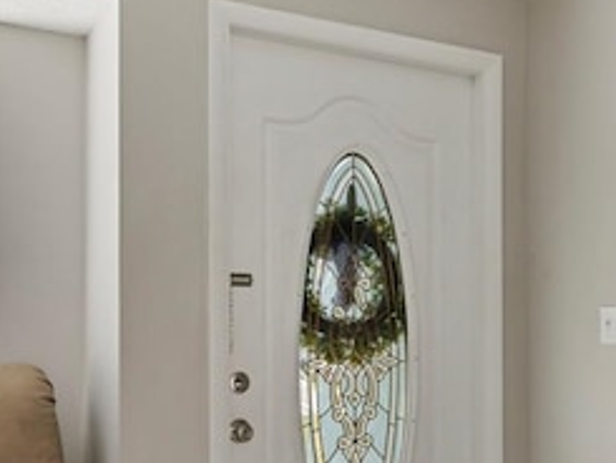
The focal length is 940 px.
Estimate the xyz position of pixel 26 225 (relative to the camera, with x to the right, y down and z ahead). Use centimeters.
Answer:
(-85, -1, 305)

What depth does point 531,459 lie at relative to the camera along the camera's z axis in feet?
10.6

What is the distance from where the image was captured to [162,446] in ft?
8.92

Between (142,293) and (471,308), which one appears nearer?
(142,293)

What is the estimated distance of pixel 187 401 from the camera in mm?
2770

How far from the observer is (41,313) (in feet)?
9.98

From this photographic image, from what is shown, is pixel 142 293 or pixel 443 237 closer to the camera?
pixel 142 293

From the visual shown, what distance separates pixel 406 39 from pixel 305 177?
58 centimetres

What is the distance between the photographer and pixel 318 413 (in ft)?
9.96

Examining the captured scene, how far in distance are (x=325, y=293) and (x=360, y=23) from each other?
0.87 m

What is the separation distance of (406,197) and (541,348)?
2.35ft

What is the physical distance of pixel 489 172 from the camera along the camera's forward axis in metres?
3.30

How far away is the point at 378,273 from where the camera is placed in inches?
125

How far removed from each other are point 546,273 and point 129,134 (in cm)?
146

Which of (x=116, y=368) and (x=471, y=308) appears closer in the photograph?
(x=116, y=368)

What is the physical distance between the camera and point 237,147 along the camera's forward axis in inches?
117

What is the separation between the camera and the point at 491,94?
3.33 m

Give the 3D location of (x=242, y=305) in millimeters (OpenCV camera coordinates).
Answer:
(-196, 233, 2949)

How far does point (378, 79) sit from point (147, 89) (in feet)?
2.64

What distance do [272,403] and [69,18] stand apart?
1310 millimetres

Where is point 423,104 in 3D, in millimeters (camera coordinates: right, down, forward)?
(406, -434, 3283)
